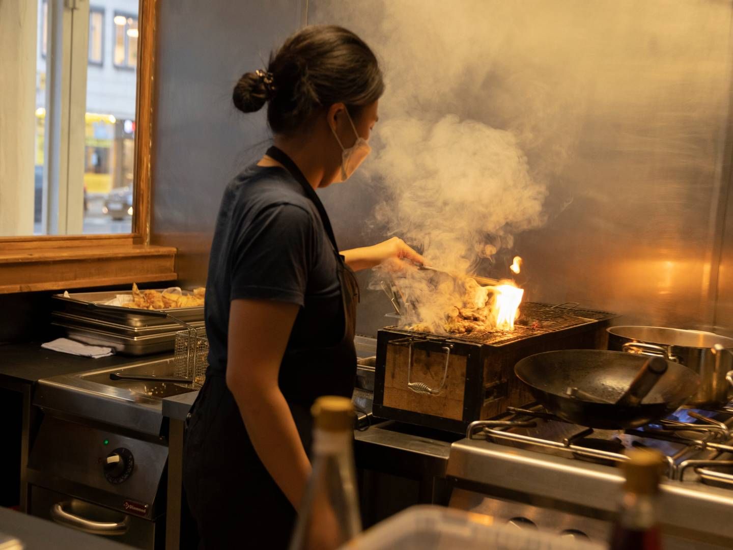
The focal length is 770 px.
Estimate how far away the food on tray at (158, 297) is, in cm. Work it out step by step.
Opposite edges: (124, 300), (203, 304)
Actual size: about 29.6 cm
Size in pixels = sqrt((203 - 124)^2 + (304 - 300)^2) = 79 px
Depth = focal length * actual size / size in pixels = 770 * 29.6 / 79 = 288.5 cm
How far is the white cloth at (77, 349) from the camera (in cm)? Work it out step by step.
Opposite edges: (47, 342), (112, 354)
Actual size: about 23.9 cm
Size in pixels = sqrt((112 - 47)^2 + (354 - 342)^2) = 66 px
Depth = focal length * actual size / size in pixels = 770 * 23.9 / 66 = 278.8 cm
